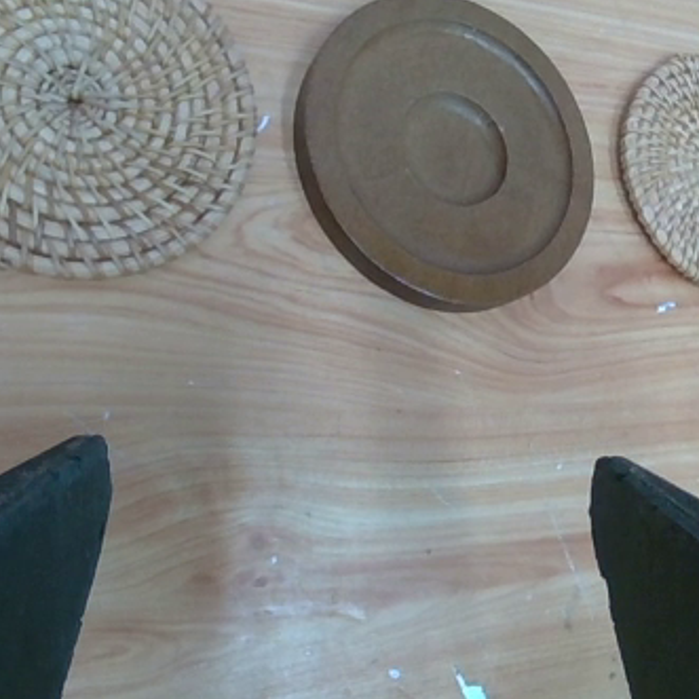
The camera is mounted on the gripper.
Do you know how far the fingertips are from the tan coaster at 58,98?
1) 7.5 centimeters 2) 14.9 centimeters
2
